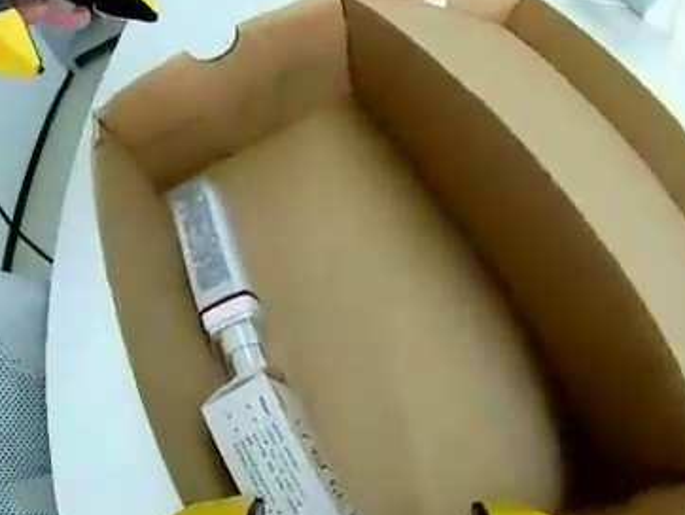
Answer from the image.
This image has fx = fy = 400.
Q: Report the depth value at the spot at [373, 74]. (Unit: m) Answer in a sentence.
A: The z-distance from the camera to the spot at [373, 74] is 0.218 metres.
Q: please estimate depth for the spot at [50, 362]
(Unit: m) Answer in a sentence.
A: The range from the camera to the spot at [50, 362] is 0.219 metres.
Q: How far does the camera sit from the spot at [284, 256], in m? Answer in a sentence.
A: The range from the camera to the spot at [284, 256] is 0.220 metres.
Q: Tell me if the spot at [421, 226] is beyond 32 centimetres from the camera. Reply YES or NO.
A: NO.
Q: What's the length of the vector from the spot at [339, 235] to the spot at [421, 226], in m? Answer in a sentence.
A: A straight line from the spot at [339, 235] to the spot at [421, 226] would be 0.045 metres long.
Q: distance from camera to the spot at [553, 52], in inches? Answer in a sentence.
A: The z-distance from the camera to the spot at [553, 52] is 9.2 inches.
